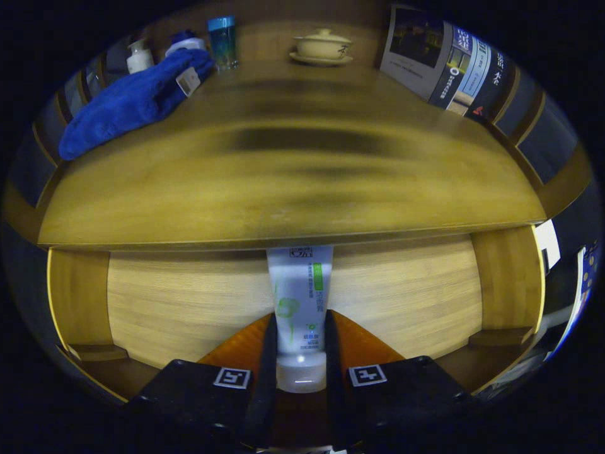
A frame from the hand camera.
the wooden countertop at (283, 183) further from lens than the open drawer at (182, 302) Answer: no
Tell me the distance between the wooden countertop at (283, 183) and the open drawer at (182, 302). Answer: 7.6 inches
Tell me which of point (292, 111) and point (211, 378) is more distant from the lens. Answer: point (292, 111)
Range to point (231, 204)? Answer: 3.8 inches
